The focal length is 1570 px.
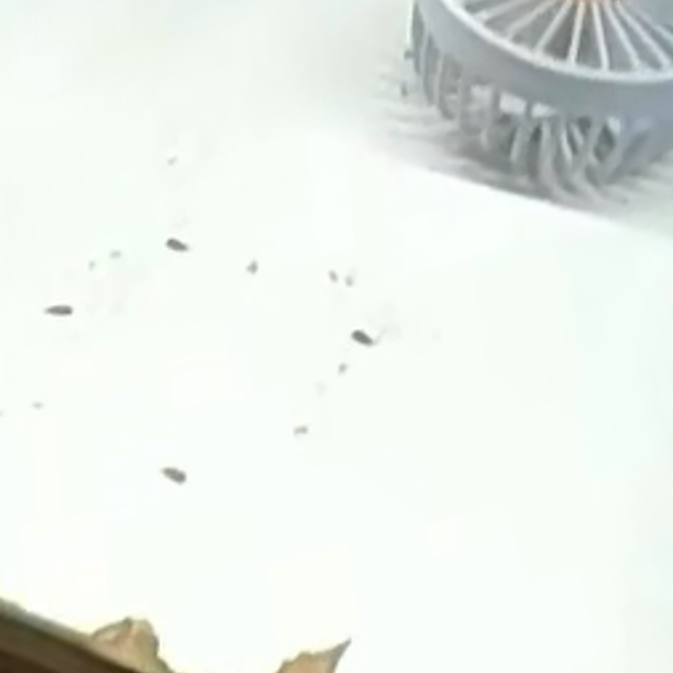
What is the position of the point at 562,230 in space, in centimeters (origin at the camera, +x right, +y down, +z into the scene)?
(6.2, -2.9, 43.7)

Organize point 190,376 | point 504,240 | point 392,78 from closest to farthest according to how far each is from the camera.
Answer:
1. point 190,376
2. point 504,240
3. point 392,78

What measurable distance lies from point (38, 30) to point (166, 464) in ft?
1.00

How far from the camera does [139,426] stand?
38.0cm

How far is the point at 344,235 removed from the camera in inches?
16.85

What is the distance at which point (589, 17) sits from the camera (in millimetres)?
431

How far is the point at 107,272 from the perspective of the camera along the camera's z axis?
41.2 centimetres

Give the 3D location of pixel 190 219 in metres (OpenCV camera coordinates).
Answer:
(-0.040, -0.032, 0.429)

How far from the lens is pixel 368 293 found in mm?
419

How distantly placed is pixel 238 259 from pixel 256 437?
60mm

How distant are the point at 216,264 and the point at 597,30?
0.12 m

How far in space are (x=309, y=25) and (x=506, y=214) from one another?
0.372ft

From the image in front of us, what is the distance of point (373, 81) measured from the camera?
47.9 centimetres

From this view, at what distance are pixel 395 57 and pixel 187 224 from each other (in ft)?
0.32

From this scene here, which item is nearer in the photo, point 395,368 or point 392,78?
point 395,368

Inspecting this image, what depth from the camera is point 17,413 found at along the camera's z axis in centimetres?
38.0

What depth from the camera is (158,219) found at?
1.398ft

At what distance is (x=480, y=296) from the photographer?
0.42m

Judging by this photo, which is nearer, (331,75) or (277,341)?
(277,341)

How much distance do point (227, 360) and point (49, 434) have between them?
49mm

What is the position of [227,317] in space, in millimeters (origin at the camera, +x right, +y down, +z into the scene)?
(-28, -5, 408)

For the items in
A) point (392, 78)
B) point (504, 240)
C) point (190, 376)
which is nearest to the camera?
point (190, 376)

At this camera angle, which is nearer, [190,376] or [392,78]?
[190,376]
